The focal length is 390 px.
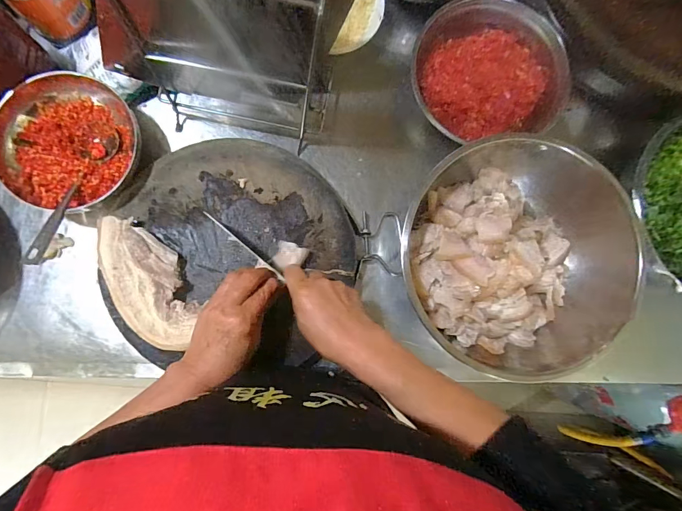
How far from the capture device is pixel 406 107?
0.579 metres

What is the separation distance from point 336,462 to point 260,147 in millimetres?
410

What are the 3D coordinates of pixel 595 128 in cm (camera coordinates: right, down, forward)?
(36.6, -18.5, 59.2)

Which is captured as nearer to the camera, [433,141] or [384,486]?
[384,486]

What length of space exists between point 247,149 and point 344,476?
41.8cm

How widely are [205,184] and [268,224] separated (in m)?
0.097

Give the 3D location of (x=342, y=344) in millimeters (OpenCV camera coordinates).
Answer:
(0, 85, 372)

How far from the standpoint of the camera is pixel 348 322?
14.95 inches

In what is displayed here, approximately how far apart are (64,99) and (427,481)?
572mm

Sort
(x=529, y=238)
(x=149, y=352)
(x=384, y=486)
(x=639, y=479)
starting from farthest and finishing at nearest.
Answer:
(x=639, y=479)
(x=529, y=238)
(x=149, y=352)
(x=384, y=486)

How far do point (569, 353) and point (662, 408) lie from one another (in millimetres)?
530

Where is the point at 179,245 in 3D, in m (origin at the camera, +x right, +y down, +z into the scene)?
(-0.210, -0.013, 0.488)

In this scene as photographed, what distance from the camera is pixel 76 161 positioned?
0.477 metres

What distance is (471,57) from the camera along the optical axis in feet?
1.815

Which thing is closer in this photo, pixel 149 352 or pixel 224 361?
pixel 224 361

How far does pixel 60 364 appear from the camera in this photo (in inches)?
19.29

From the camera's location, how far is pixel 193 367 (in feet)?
1.298

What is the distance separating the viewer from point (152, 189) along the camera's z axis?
0.484 meters

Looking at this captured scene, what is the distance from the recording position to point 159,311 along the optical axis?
44.2 centimetres

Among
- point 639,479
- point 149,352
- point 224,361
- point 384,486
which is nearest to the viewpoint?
point 384,486

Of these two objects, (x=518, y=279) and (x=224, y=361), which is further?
(x=518, y=279)

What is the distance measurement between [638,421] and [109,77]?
3.915 ft

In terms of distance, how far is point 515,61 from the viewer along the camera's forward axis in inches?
21.55
